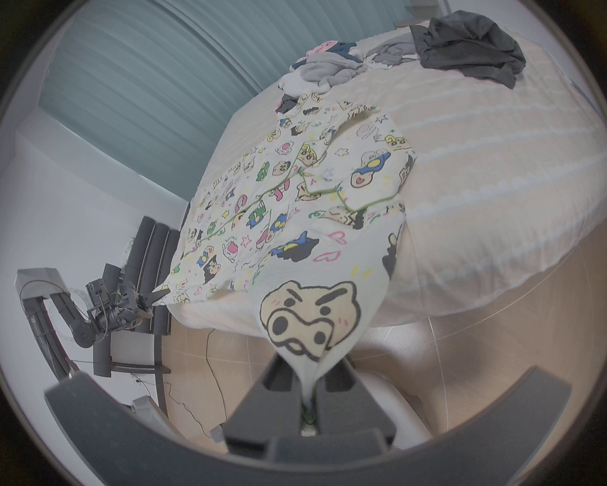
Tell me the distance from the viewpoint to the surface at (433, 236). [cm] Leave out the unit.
14.4

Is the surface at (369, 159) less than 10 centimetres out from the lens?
No.

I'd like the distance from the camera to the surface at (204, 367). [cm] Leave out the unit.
83.9

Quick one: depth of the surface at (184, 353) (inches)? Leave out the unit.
39.6

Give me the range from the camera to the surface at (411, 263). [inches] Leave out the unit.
6.0

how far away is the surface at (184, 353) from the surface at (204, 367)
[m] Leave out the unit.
0.359

